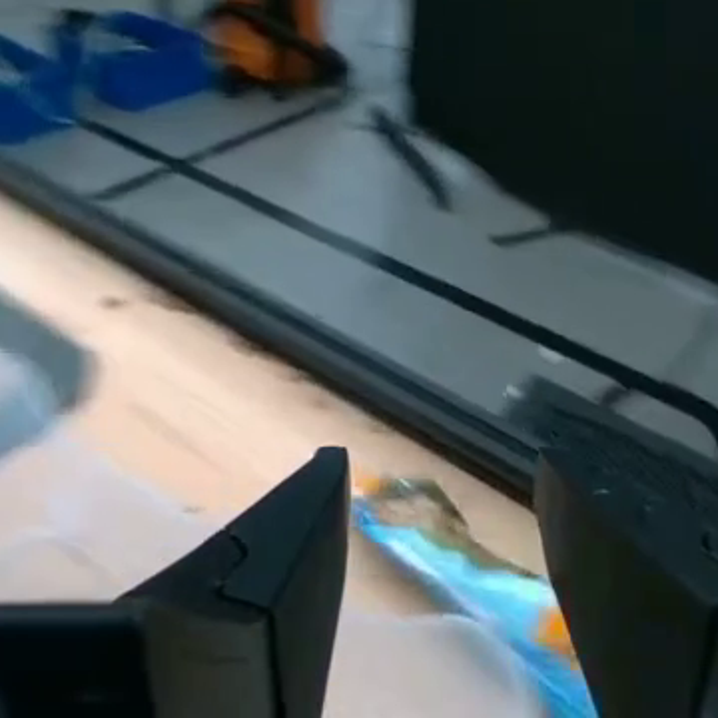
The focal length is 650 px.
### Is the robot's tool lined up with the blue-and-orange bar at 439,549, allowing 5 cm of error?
no

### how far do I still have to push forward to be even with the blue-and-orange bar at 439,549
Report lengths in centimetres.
10.5 cm ahead.

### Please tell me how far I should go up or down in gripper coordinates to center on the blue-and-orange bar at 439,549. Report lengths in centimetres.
It's 9.3 cm down.

